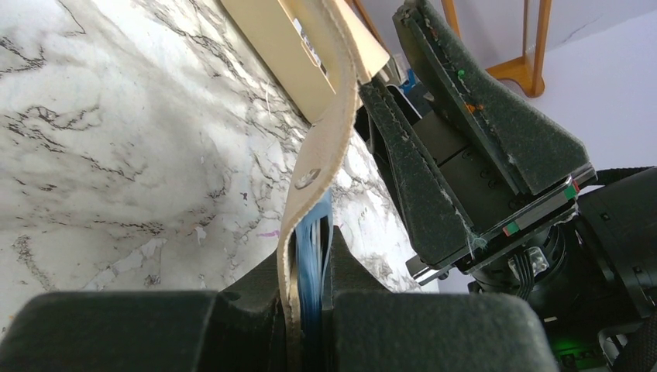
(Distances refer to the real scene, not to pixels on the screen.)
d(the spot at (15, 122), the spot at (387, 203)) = 0.45 m
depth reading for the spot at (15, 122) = 0.12 m
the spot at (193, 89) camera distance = 0.20 m
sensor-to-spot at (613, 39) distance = 0.73 m
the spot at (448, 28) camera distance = 0.09 m
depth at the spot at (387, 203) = 0.52 m
